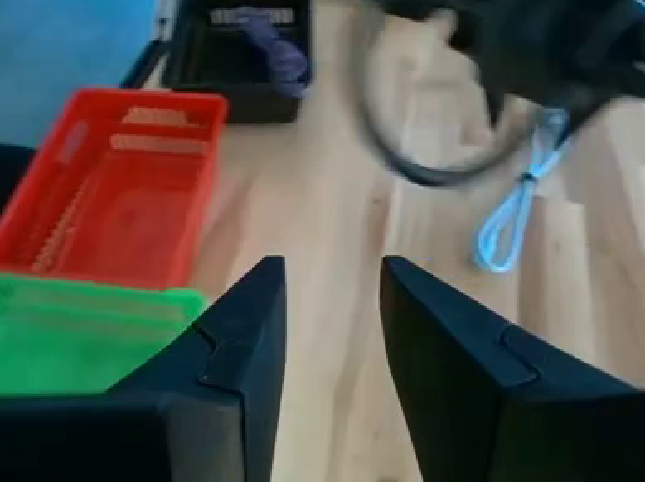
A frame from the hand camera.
How far is the red basket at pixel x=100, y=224 beyond where the jaws currently end, along the gripper axis? I need it in mm. -> 253
I need to line up with the red basket. How far sideways? I need it in mm. Count left as positive. -> 146
